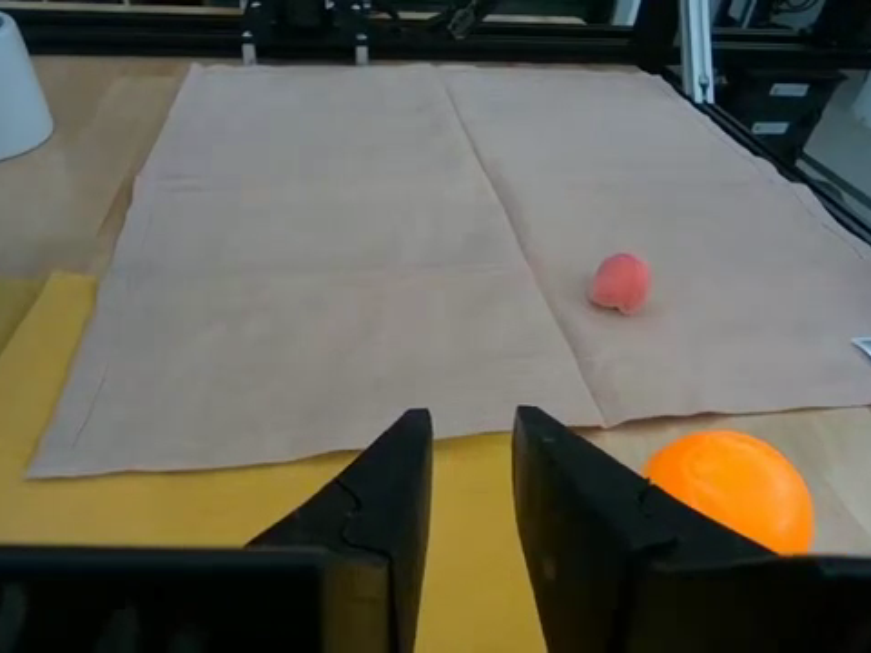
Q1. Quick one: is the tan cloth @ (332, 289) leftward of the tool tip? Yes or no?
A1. yes

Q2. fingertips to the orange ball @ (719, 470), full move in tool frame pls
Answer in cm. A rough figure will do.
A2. right 8 cm, then down 5 cm, then forward 6 cm

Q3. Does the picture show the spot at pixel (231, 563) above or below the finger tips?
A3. below

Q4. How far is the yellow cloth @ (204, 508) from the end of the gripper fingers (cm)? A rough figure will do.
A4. 14 cm

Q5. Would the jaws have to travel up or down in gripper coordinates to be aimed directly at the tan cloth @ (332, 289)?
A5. down

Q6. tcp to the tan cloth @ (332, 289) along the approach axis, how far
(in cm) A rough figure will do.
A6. 20 cm

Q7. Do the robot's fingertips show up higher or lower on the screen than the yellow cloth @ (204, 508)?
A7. higher

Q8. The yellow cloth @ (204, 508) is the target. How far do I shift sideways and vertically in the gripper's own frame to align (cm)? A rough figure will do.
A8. left 9 cm, then down 8 cm

